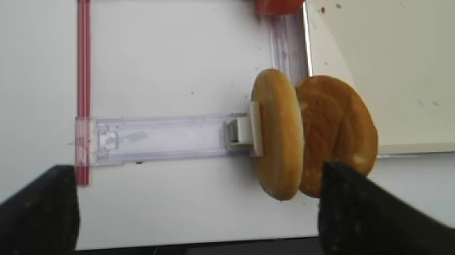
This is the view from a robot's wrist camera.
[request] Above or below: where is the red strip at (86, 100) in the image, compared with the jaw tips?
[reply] Above
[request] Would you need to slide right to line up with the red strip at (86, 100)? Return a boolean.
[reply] False
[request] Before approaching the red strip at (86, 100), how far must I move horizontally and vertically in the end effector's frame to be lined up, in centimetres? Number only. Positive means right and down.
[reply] (-9, 6)
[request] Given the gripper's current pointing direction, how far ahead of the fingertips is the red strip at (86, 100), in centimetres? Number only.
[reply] 21
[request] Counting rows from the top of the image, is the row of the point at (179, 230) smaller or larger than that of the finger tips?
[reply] Larger
